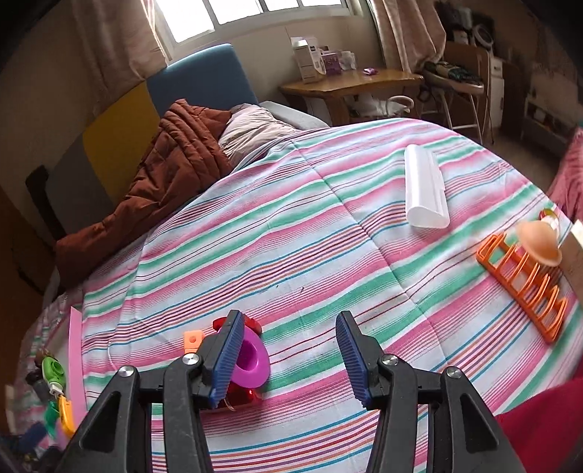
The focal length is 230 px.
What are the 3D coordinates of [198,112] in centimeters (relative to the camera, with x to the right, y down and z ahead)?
(-24.9, -34.5, 51.9)

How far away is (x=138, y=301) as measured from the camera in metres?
0.27

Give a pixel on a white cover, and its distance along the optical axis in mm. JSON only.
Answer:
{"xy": [425, 185], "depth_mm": 235}

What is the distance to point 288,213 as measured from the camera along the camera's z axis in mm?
299

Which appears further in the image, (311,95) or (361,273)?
(311,95)

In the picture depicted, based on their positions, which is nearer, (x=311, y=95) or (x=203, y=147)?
(x=203, y=147)

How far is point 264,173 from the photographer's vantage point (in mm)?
390

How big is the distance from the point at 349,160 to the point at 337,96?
1.567ft

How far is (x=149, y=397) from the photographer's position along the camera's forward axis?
0.05m

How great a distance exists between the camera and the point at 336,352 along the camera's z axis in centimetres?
16.7

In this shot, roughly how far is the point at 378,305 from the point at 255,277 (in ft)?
0.43

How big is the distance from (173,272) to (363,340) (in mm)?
284

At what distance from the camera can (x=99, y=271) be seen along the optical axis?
354 millimetres

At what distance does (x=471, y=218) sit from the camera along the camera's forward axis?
0.21 meters

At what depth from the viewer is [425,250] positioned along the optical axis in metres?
0.21

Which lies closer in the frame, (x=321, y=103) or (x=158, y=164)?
(x=158, y=164)

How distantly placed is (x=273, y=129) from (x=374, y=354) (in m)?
0.53

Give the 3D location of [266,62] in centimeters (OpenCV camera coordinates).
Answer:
(-12.3, -91.6, 92.3)

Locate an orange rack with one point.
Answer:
(523, 285)
